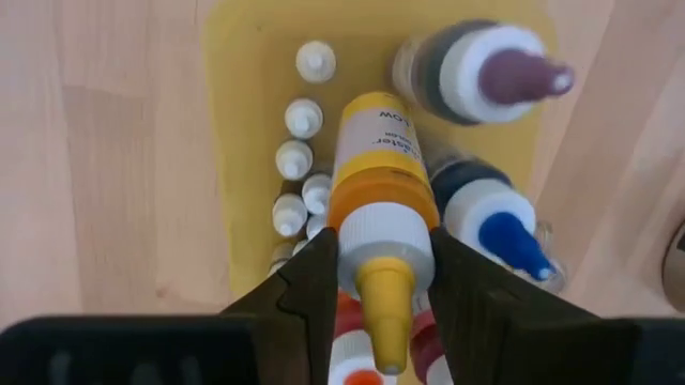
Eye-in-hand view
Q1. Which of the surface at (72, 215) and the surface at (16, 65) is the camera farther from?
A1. The surface at (72, 215)

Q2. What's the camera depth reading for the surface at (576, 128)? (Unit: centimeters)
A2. Around 21.7 centimeters

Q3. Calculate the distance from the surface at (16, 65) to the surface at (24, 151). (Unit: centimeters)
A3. Around 4.6 centimeters

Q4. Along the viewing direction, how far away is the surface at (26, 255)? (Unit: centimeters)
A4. Around 21.2 centimeters

